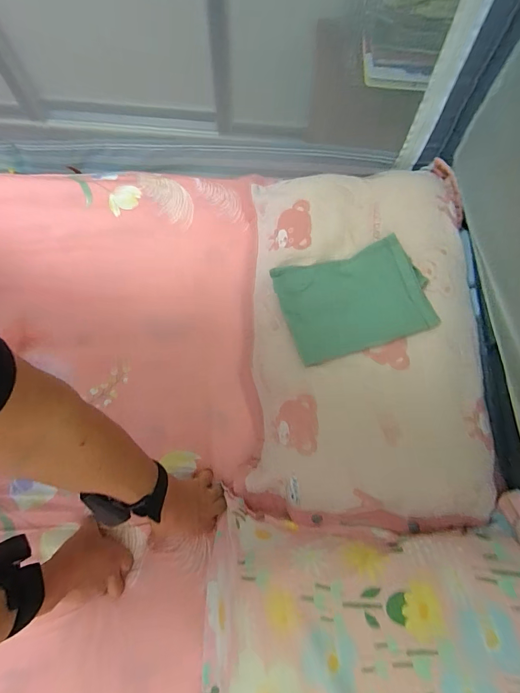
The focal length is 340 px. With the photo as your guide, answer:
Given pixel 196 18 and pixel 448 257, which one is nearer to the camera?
pixel 448 257

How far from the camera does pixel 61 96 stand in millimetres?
1104

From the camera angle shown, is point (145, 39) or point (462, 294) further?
point (145, 39)

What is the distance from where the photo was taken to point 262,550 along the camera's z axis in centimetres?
41.1

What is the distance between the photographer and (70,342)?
560 mm

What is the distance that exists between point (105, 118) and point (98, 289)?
3.097 ft

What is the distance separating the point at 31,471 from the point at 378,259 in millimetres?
466

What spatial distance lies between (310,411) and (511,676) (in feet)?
1.10

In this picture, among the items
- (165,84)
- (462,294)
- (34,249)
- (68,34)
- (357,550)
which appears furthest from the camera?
(165,84)

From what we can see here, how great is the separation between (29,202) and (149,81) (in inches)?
32.18

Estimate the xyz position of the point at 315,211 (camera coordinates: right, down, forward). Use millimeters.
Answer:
(86, -208, 524)

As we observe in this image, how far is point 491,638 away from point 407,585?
9.3 cm

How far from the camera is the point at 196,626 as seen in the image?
0.45 metres

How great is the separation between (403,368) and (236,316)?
266 mm

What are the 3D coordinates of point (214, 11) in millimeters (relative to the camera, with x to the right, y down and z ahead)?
(-134, -985, 1000)

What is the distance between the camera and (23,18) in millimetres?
933

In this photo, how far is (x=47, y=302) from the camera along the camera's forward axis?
0.57m

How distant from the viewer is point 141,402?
1.779 ft

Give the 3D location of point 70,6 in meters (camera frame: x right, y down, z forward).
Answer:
(-0.521, -0.936, 0.935)

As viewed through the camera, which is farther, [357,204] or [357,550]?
[357,204]

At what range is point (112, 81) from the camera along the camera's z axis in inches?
44.25

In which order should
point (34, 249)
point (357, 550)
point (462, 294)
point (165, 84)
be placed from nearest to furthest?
point (357, 550)
point (462, 294)
point (34, 249)
point (165, 84)

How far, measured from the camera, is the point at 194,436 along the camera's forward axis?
0.54 metres
